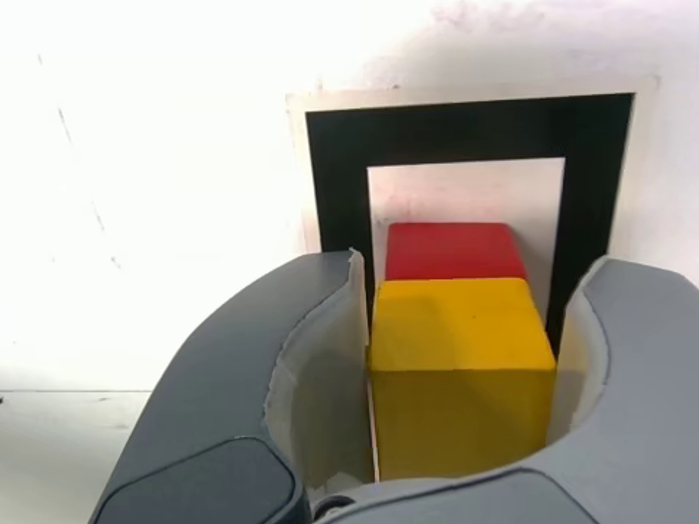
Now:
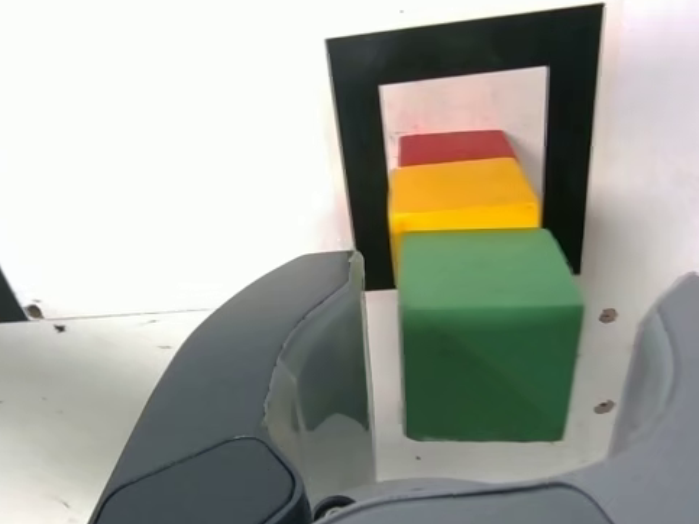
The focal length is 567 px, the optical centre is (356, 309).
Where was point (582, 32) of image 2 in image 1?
[606, 123]
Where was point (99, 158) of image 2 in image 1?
[39, 226]
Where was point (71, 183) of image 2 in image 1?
[8, 251]
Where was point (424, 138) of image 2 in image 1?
[417, 227]
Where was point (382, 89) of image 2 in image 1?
[371, 171]
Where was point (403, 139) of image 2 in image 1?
[392, 227]
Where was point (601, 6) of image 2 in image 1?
[630, 96]
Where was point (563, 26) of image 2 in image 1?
[585, 115]
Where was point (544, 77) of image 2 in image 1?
[559, 169]
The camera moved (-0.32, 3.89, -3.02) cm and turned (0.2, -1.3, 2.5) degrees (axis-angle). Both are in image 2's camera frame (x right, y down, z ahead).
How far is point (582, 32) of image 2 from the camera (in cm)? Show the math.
In image 1: (606, 123)
Lens distortion: small
Without the rotation = (606, 123) rotated by (-0.2, 1.3, -2.5) degrees = (613, 112)
Shift in y = 112 - 32 = 80 px
Pixels from centre = 112 - 309 = -197 px
Depth = (focal length × move down - pixels from centre × move ahead) / shift = (567 × 3.89 - (-197) × (-3.02)) / 80 = (2205.63 - 594.94) / 80 = 1610.69 / 80 = 20.1 cm
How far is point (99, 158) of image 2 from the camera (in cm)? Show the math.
In image 1: (39, 226)
Lens distortion: small
Without the rotation = (39, 226) rotated by (-0.2, 1.3, -2.5) degrees = (53, 242)
Shift in y = 242 - 158 = 84 px
Pixels from centre = 242 - 309 = -67 px
Depth = (focal length × move down - pixels from centre × move ahead) / shift = (567 × 3.89 - (-67) × (-3.02)) / 84 = (2205.63 - 202.34) / 84 = 2003.29 / 84 = 23.8 cm
